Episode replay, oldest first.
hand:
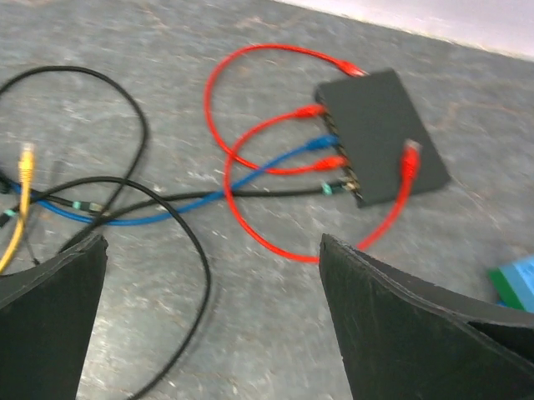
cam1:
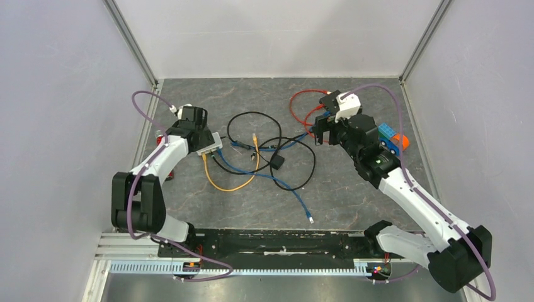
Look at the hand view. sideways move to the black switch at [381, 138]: 7 inches to the right.
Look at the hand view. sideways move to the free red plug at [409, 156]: 8 inches to the right.
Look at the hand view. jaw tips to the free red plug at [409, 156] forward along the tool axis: 8 inches.
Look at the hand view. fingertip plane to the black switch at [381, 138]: 9 inches.
